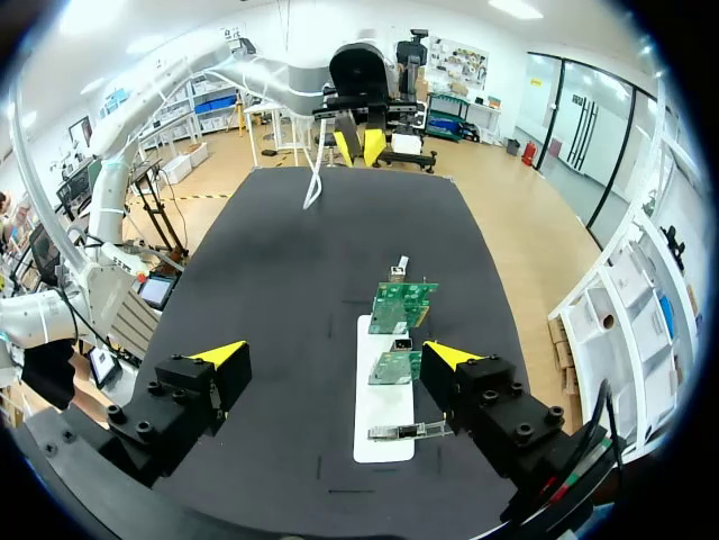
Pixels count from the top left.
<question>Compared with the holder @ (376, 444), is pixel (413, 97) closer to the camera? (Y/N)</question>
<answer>N.</answer>
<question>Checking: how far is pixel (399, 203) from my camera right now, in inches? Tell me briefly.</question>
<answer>Looking through the camera, pixel (399, 203) is about 23.5 in away.</answer>
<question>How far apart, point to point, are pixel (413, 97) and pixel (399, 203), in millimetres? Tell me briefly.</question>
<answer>The segment joining pixel (413, 97) and pixel (399, 203) has a length of 1951 mm.</answer>
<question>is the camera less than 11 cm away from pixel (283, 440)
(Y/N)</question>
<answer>N.</answer>
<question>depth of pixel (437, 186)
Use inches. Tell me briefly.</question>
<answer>Relative to the camera, pixel (437, 186) sits at a depth of 26.4 in.</answer>
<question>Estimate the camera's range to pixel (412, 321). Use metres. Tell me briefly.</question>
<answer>Pixel (412, 321) lies at roughly 0.296 m from the camera.</answer>
